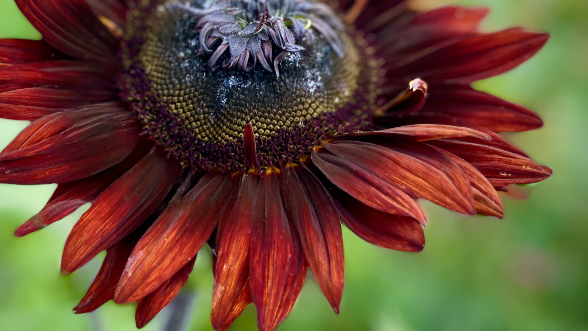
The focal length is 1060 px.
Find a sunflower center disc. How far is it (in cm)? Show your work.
Pixel: (245, 71)
Endpoints: (123, 61), (376, 78)
Size in pixels = √((376 - 123)² + (78 - 61)²) = 254 px
Real size ≈ 5.6 cm
Distance = focal length × real size / size in pixels = 1060 × 5.6 / 254 = 23.4 cm
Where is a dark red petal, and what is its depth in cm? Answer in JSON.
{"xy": [62, 148], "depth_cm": 21.1}
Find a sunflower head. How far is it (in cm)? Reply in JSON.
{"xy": [237, 88], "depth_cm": 23.0}
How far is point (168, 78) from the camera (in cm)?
23.5
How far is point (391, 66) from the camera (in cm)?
25.7
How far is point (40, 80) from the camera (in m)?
0.223
